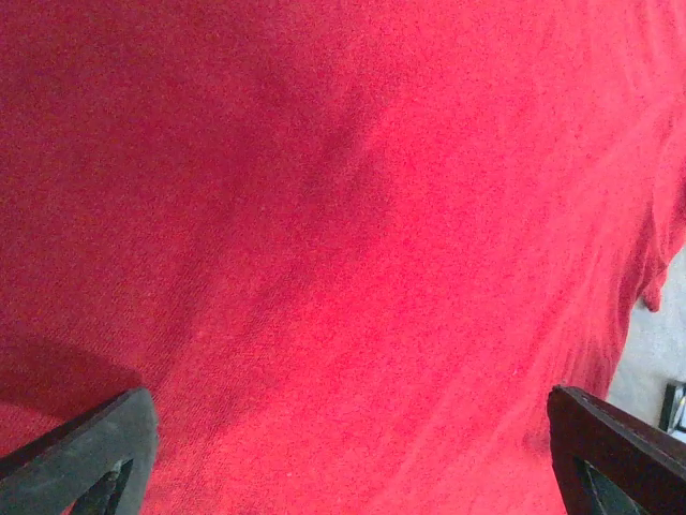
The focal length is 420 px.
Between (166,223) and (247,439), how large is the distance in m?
0.07

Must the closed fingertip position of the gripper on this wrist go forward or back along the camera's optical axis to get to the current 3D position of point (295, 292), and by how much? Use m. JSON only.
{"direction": "forward", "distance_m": 0.029}

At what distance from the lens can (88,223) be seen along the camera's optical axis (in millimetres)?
86

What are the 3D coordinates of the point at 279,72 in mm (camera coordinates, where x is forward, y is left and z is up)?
(110, 18, 50)

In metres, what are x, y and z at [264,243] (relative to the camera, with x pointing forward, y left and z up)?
(0.114, 0.023, 0.005)

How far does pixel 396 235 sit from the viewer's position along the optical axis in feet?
0.49

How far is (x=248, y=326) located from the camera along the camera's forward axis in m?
0.12

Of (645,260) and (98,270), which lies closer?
(98,270)

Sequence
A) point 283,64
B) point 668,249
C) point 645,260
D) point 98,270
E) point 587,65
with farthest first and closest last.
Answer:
1. point 668,249
2. point 645,260
3. point 587,65
4. point 283,64
5. point 98,270

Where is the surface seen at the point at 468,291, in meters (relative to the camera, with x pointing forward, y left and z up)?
(0.186, -0.054, -0.013)

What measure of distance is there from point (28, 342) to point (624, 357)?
1.489ft

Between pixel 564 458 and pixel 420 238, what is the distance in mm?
89

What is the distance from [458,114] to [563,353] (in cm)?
19.1

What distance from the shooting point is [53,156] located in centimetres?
8.1

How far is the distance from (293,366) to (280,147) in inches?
2.52

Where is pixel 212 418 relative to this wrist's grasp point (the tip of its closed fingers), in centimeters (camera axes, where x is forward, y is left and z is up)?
(1.7, 3.7, -0.7)

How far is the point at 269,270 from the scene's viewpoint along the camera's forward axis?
0.12 metres

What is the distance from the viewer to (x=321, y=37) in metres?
0.12

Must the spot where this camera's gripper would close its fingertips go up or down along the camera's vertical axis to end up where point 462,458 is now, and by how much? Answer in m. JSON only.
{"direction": "down", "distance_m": 0.062}

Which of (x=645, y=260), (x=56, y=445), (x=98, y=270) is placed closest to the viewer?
(x=56, y=445)

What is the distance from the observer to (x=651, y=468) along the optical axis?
6.2cm

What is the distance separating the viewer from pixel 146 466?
0.298ft

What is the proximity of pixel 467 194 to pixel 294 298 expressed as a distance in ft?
0.30

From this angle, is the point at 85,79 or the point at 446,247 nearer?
the point at 85,79

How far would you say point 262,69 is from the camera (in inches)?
4.19

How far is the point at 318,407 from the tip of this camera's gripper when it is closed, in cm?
4.5
